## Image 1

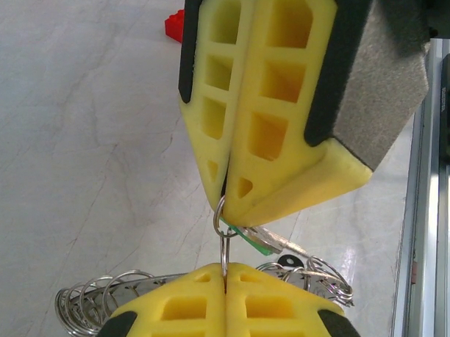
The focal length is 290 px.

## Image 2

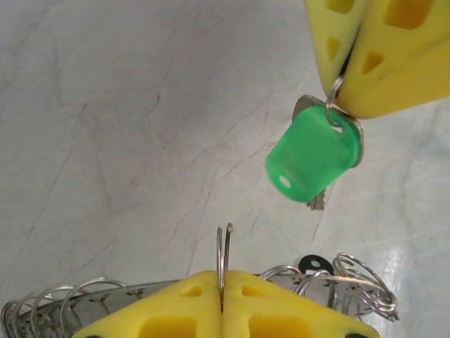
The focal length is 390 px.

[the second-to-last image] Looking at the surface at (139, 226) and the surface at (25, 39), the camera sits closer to the surface at (139, 226).
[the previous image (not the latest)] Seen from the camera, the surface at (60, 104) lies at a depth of 30 cm.
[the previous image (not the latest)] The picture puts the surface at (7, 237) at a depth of 23 cm.
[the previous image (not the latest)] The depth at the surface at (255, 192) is 7 cm.
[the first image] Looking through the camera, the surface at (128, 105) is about 31 cm away.
